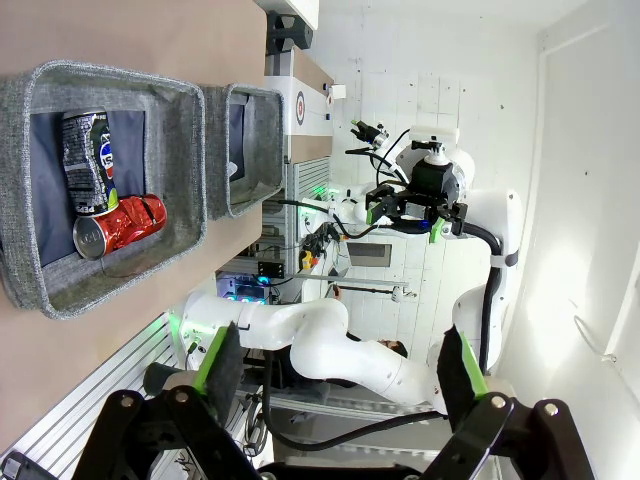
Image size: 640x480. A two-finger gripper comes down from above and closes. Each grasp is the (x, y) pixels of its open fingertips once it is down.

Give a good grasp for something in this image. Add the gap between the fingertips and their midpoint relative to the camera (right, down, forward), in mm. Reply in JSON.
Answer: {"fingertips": [[59, 192], [114, 166]], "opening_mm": 89, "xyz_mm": [-253, -72, 331]}

